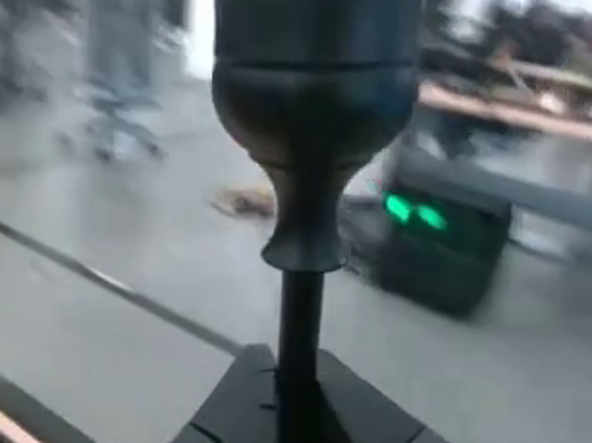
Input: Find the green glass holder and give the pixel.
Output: Can't see any green glass holder.
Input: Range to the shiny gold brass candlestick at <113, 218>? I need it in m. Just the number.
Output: Not in view.
Input: Point to a slim black stemmed holder.
Output: <328, 52>
Input: camera to the spot at <76, 162> distance pls
I need it in m. Just the number.
Output: 3.89
Input: how far between the spot at <78, 416> and the spot at <390, 316>
I need it in m. Just the number.
Output: 1.58
